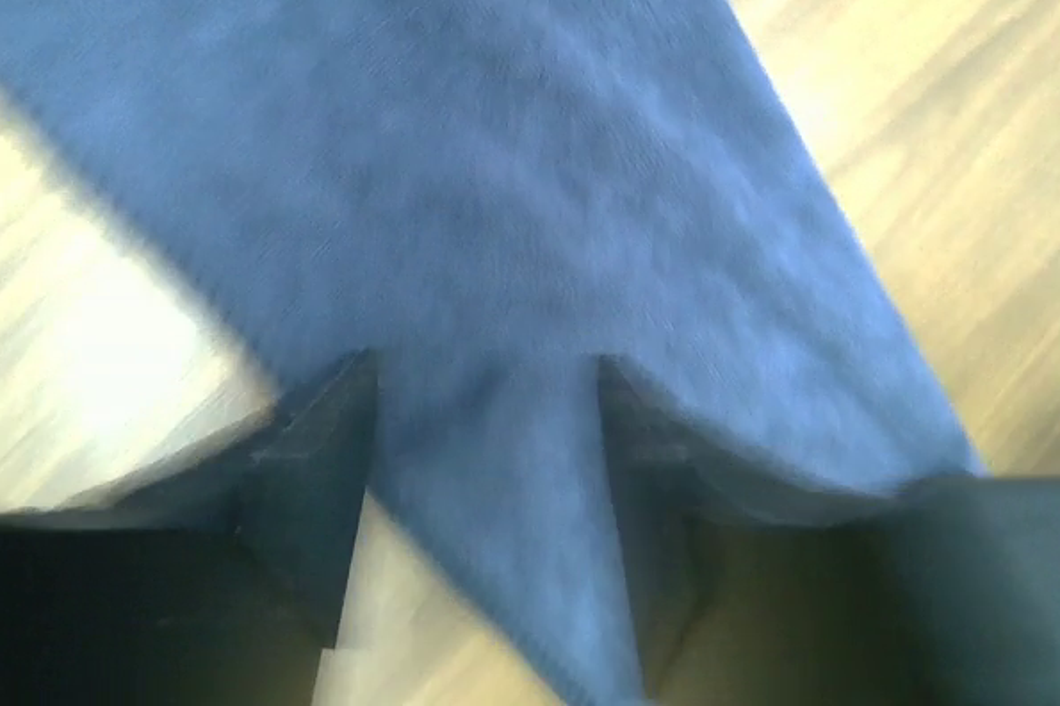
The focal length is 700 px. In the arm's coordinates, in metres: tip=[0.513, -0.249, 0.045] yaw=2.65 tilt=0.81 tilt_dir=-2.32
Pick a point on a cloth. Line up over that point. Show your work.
Cloth: pixel (435, 109)
Spot straight below the gripper: (470, 347)
Error right in the picture ~ -0.008 m
Error up in the picture ~ 0.055 m
Picture right, in the arm's axes = (cos(yaw), sin(yaw)) = (cos(2.65), sin(2.65)) = (-0.882, 0.472)
Picture up, in the arm's axes = (-sin(yaw), cos(yaw)) = (-0.472, -0.882)
Move = error right * picture right + error up * picture up = -0.008 * (-0.882, 0.472) + 0.055 * (-0.472, -0.882) = (-0.019, -0.052) m
Goal = tip + move = (0.513, -0.249) + (-0.019, -0.052) = (0.494, -0.301) m
Length of the move = sqrt((-0.019)**2 + (-0.052)**2) = 0.055 m
Lined up to begin with (within 0.02 m)? 0.055 >= 0.02, so no
